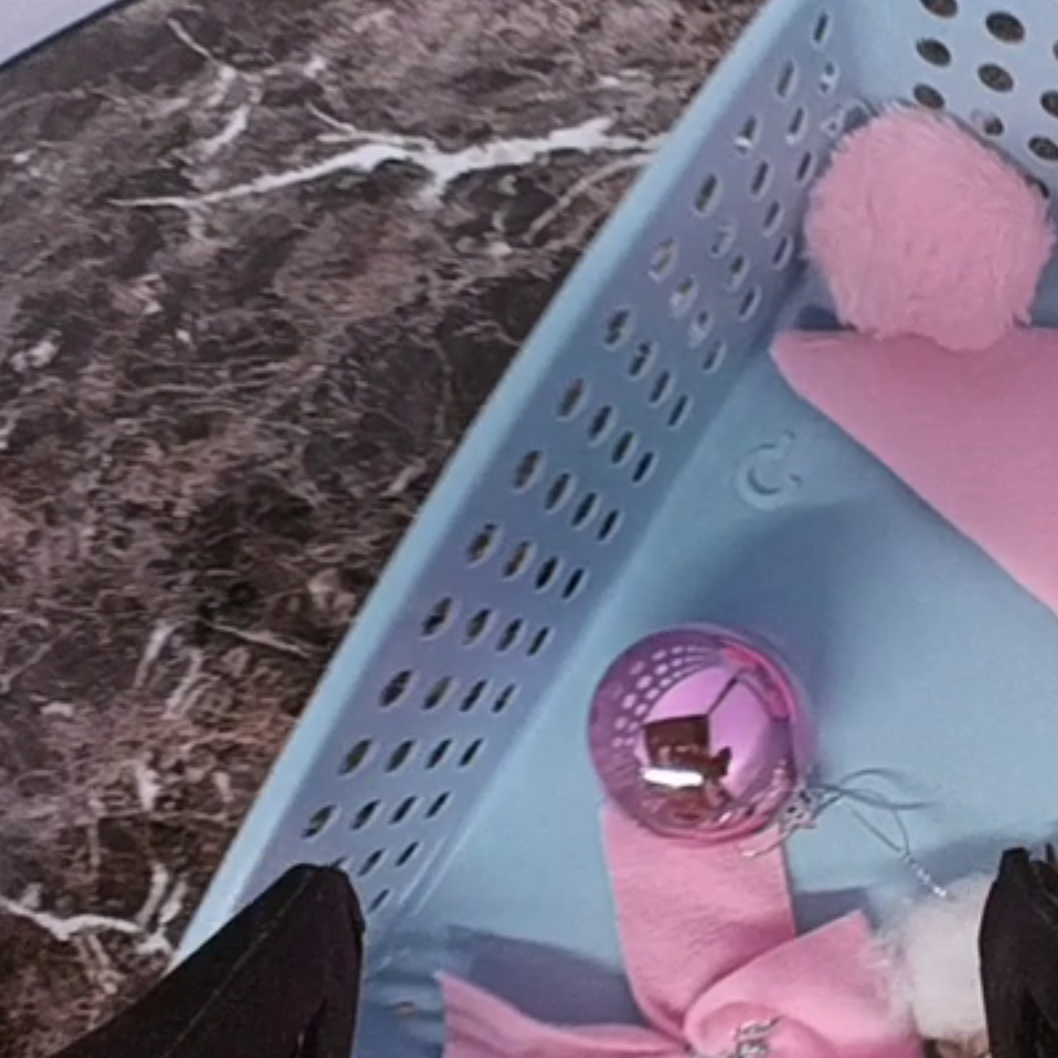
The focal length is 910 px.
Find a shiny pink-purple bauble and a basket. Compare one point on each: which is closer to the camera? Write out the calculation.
Shiny pink-purple bauble: at (699, 720), depth ~ 17.0 cm
Basket: at (640, 483), depth ~ 20.2 cm
Depths: 17.0 < 20.2
Closer to the camera: shiny pink-purple bauble
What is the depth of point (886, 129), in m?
0.188
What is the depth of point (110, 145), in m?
0.303
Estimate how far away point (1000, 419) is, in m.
0.199
